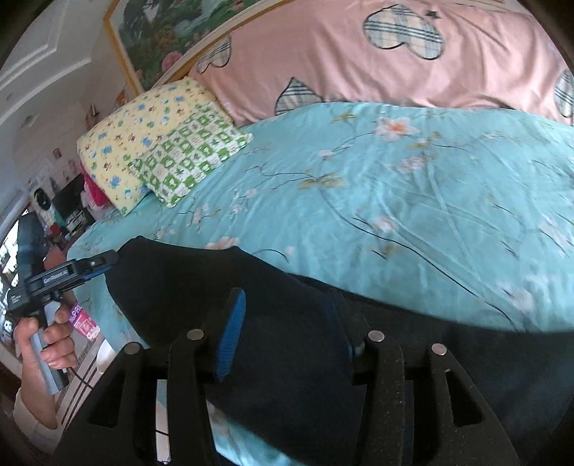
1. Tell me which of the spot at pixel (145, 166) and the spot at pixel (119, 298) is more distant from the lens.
spot at pixel (145, 166)
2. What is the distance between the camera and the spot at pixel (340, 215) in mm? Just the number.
283
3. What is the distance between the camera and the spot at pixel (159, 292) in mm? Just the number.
246
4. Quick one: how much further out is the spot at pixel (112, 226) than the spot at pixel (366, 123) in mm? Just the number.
83
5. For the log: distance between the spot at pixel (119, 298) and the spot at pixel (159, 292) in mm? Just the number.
99
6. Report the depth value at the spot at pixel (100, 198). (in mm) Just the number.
520
